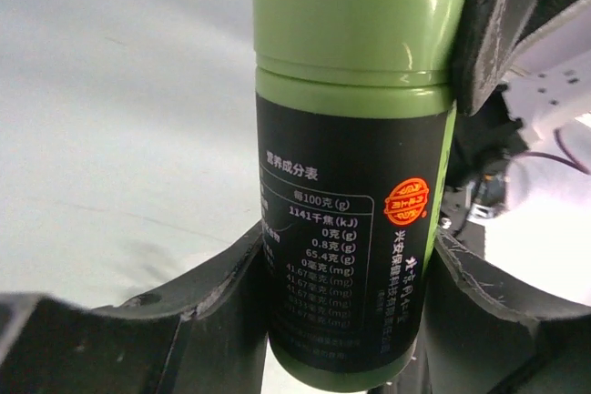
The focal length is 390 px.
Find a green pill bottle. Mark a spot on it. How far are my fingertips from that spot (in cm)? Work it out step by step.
Where the fingertips would meet: pixel (350, 226), depth ≈ 14.9 cm
Green pill bottle: pixel (353, 38), depth ≈ 7.4 cm
Forward = object depth - fingertip depth = 7.4 - 14.9 = -7.5 cm
Right of the fingertips ≈ 0.1 cm
Down from the fingertips ≈ -4.5 cm
Distance = √(forward² + right² + down²) = √((-7.5)² + 0.1² + (-4.5)²) = 8.7 cm
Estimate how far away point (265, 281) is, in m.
0.108
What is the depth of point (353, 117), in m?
0.081
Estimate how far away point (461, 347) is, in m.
0.085
